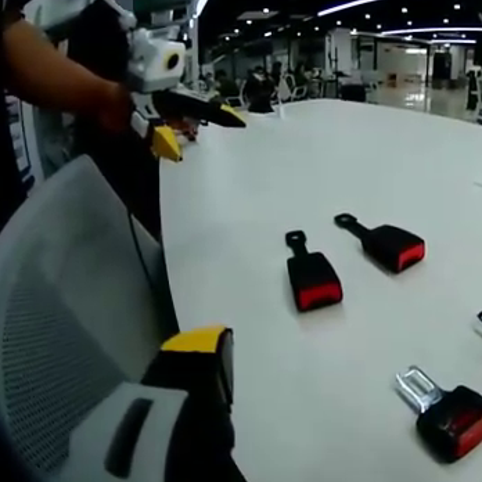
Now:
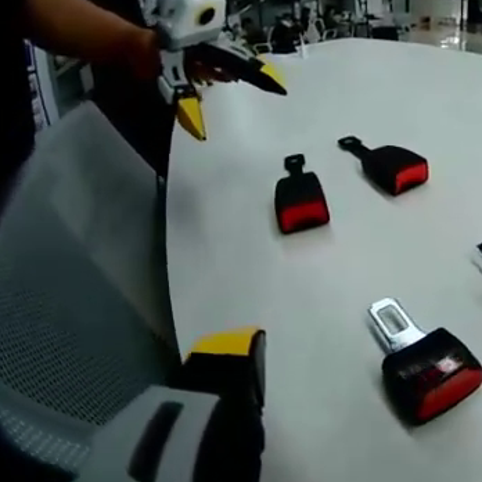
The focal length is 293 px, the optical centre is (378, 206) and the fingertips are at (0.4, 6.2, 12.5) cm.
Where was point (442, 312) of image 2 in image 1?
[455, 373]
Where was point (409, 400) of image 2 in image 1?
[444, 444]
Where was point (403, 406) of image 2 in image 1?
[438, 449]
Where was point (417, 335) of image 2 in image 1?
[441, 394]
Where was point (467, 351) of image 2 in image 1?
out of view
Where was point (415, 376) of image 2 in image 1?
[448, 424]
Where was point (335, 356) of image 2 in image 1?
[371, 418]
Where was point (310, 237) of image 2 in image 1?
[325, 315]
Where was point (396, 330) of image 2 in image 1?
[422, 392]
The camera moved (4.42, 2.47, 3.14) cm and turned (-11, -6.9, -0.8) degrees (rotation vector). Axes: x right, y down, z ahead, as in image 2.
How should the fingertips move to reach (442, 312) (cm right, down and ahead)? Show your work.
Same point in image 1: (455, 373)
Lens distortion: too large to triangulate
Depth ≈ 20.0 cm
Right of the camera ≈ 4.7 cm
Down from the camera ≈ 7.7 cm
From the fingertips = (right, down, depth) − fingertips = (4.7, 7.7, 20.0) − (0.4, 6.2, 12.5) = (4.3, 1.5, 7.5) cm
Is that point where the fingertips would close? no
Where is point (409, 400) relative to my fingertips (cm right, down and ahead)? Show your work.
Same point in image 1: (444, 444)
Lens distortion: too large to triangulate
Depth ≈ 13.1 cm
Right of the camera ≈ 1.6 cm
Down from the camera ≈ 10.4 cm
From the fingertips = (right, down, depth) − fingertips = (1.6, 10.4, 13.1) − (0.4, 6.2, 12.5) = (1.2, 4.2, 0.6) cm
Is that point where the fingertips would close? no
